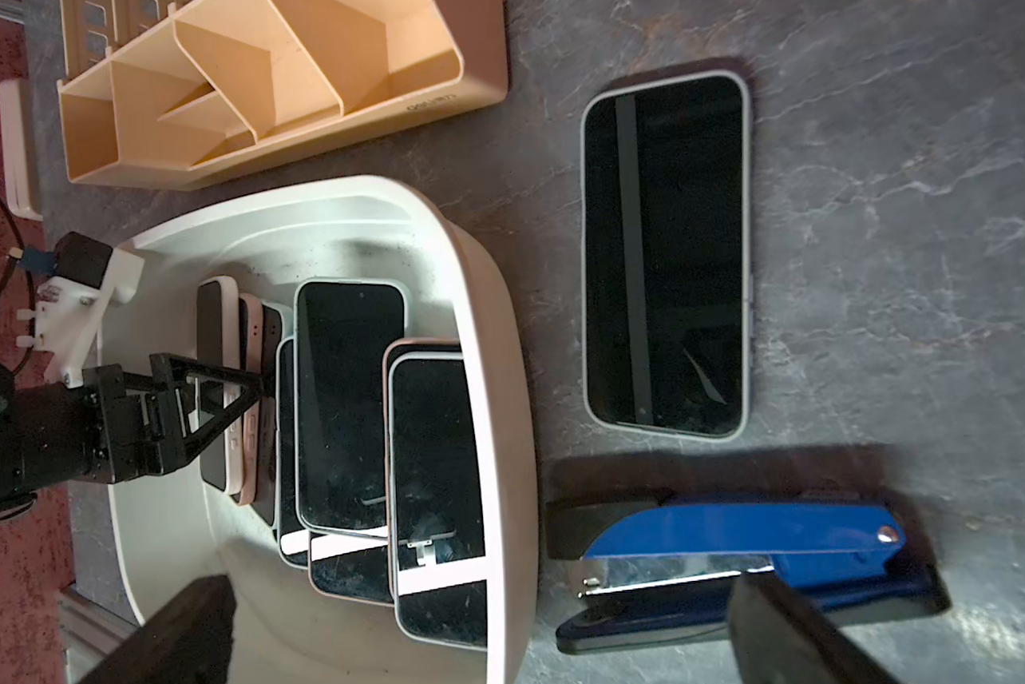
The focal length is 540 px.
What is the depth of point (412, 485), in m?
0.299
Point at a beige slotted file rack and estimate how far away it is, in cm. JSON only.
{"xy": [343, 44], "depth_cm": 30.1}
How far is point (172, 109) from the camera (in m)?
0.377
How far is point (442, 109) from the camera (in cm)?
29.6
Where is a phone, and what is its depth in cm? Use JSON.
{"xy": [349, 314], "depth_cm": 32.5}
